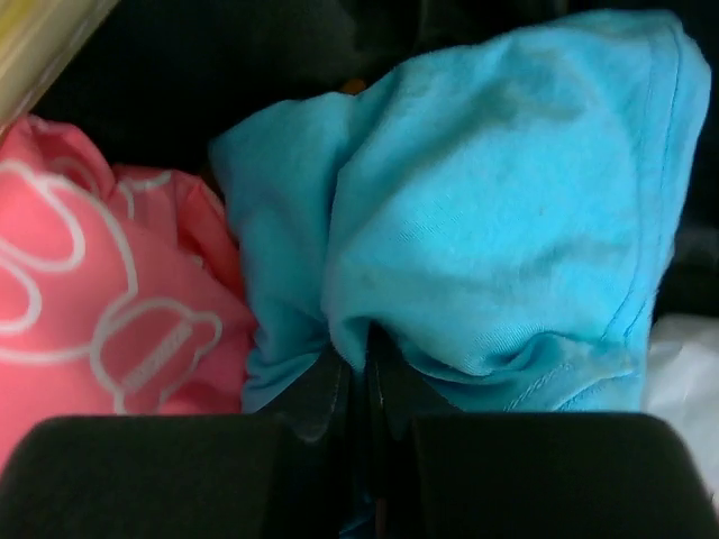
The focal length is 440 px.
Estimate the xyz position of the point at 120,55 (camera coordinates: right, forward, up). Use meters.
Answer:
(-0.092, 0.162, 0.081)

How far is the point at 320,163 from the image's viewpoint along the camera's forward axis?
132mm

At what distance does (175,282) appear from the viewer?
0.453ft

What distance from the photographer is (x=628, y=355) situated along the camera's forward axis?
0.424ft

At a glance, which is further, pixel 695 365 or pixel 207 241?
pixel 695 365

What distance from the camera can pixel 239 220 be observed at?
14.2 cm

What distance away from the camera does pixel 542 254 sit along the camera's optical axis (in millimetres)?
127

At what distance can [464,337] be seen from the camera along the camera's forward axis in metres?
0.118

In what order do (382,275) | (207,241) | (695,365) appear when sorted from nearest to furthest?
1. (382,275)
2. (207,241)
3. (695,365)

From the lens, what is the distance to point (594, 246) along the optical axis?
0.424 ft

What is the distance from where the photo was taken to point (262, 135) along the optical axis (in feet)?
0.454

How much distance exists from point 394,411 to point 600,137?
4.07 inches

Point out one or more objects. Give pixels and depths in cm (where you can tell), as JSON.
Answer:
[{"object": "turquoise shirt", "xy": [494, 202], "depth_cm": 12.3}, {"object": "pink garment", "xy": [101, 293]}]

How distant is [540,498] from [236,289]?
133 mm

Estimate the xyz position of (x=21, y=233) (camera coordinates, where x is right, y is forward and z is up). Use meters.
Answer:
(-0.093, 0.117, 0.011)

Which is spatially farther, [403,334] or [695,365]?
[695,365]

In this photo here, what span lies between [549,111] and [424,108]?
36 millimetres

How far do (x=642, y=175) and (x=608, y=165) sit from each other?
14 millimetres
